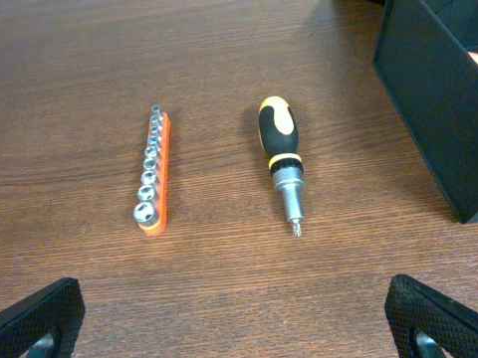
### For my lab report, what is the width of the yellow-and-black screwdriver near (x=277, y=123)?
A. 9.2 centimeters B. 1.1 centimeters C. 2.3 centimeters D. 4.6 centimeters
C. 2.3 centimeters

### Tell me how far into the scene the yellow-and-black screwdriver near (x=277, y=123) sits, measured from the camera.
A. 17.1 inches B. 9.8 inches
B. 9.8 inches

